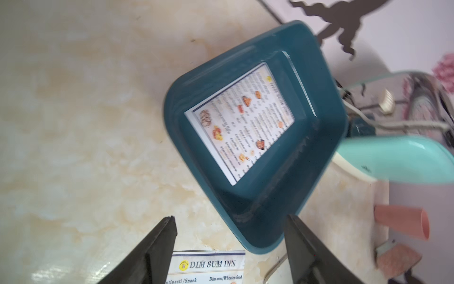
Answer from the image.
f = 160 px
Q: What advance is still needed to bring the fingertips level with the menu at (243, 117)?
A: about 22.0 cm
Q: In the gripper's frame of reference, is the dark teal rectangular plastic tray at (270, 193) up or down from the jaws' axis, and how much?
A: down 14.0 cm
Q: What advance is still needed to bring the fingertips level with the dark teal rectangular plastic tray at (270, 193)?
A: about 16.2 cm
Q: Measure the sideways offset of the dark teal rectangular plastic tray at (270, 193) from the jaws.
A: right 8.0 cm
